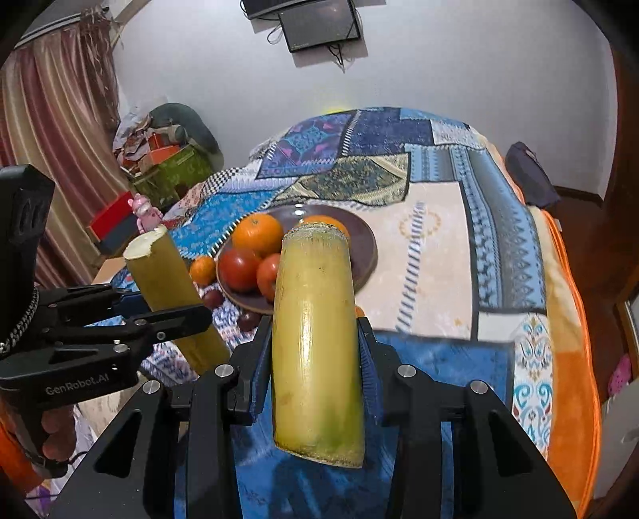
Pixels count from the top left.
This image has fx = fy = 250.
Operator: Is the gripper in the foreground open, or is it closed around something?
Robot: It is closed around a yellow-green cylindrical piece.
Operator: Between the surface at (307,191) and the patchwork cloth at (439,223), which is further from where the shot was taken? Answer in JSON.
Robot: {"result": "surface at (307,191)"}
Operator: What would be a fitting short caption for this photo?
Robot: Grippers holding cut stalks near a fruit plate
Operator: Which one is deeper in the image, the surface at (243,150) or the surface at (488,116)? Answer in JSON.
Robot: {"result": "surface at (243,150)"}
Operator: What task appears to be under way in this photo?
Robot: Grippers seem to be handling pieces of a cut yellow-green stalk above a table with a plate of fruit.
